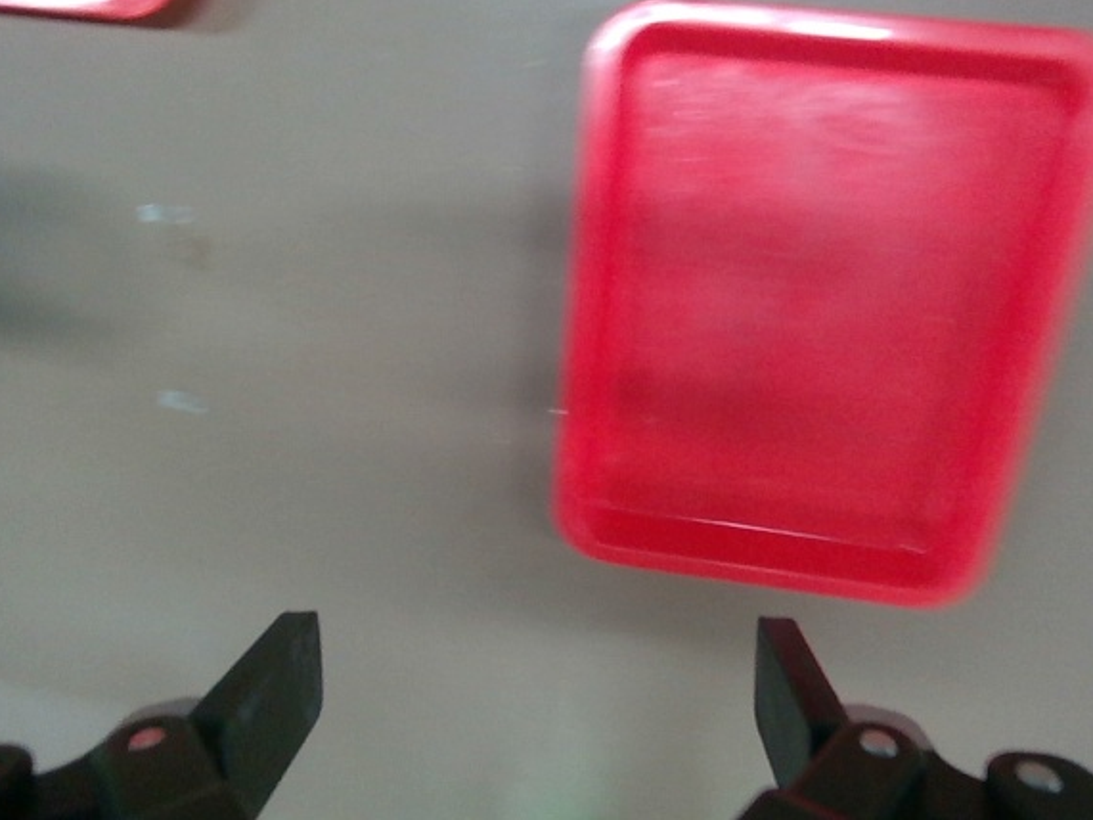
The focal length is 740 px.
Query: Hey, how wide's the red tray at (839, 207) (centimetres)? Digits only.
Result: 26.7
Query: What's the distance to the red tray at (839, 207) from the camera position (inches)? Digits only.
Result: 16.4
